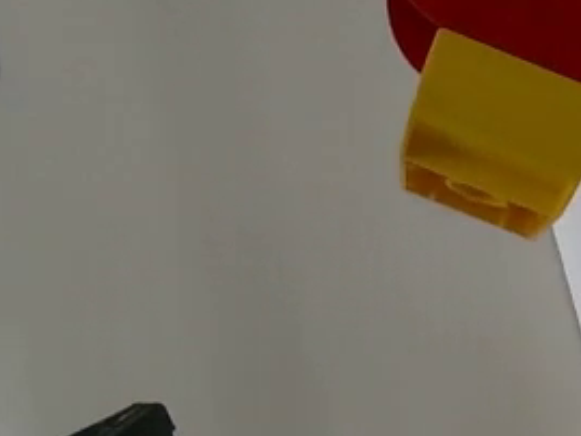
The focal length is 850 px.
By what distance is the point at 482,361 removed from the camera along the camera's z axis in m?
0.608

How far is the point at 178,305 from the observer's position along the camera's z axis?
23.97 inches

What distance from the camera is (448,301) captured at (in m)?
0.626

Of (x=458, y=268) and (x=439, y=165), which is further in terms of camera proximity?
(x=458, y=268)

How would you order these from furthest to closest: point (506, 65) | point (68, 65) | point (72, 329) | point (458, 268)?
point (68, 65) → point (458, 268) → point (72, 329) → point (506, 65)

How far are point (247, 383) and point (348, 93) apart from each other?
24.9 centimetres

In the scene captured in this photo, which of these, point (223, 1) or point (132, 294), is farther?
point (223, 1)

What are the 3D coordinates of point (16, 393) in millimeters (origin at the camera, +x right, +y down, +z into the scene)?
(-175, 115, 576)

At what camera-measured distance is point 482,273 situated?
638 mm

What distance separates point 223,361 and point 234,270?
6.7cm

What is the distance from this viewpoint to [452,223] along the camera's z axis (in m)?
0.653

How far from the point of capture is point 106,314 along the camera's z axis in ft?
1.975

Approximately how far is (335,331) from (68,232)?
0.645 feet

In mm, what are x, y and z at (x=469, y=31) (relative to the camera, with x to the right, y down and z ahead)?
(30, -31, 142)

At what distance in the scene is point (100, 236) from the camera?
0.625 metres

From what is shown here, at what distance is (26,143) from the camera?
65.0 cm

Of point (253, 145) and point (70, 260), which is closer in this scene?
point (70, 260)

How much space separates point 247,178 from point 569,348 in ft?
0.901

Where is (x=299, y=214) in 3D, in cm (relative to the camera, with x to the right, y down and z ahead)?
(0.8, -0.2, 64.6)

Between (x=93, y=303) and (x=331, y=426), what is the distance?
182 millimetres

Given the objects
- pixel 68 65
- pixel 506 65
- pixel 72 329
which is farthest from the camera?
pixel 68 65

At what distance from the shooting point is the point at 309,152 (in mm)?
668

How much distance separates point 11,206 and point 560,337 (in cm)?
40.4
